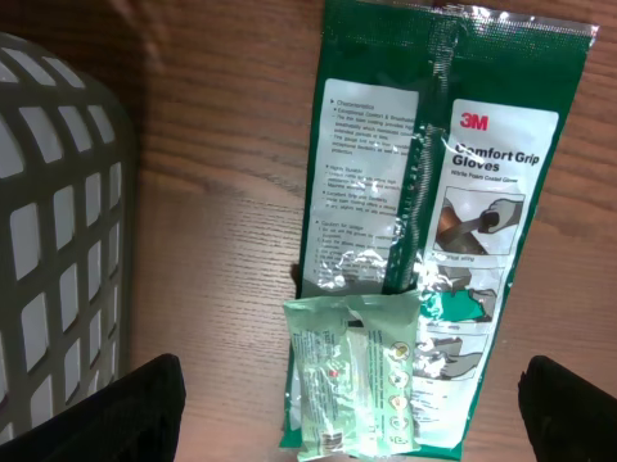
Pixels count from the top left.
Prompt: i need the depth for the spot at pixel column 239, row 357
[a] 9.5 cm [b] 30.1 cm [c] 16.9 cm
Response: [b]

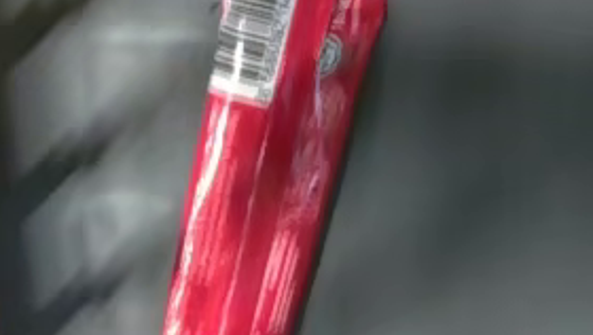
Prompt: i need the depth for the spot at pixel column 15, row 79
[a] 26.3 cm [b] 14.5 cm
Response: [b]

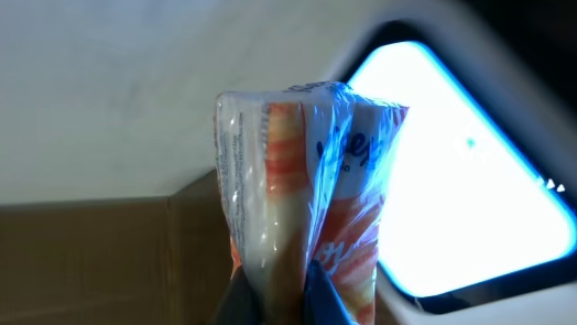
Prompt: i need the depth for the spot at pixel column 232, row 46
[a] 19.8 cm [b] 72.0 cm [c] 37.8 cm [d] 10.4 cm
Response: [a]

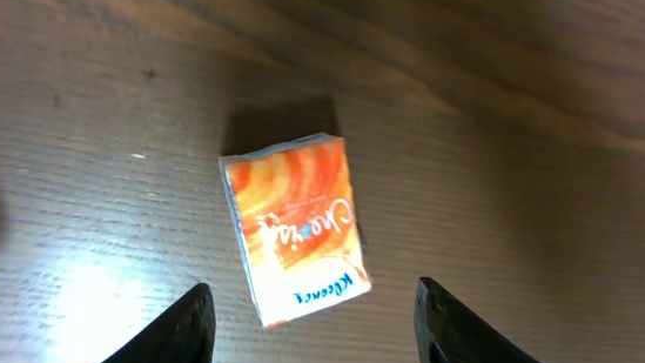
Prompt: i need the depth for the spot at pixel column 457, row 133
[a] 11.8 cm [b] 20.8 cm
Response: [b]

